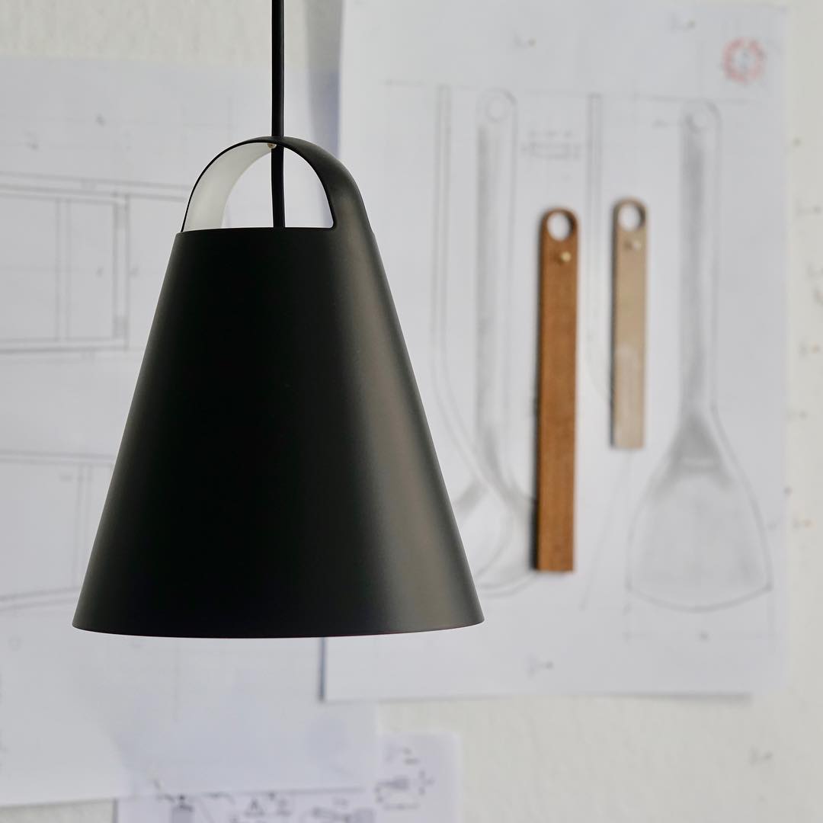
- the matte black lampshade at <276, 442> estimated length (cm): 23
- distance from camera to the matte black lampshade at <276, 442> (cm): 84
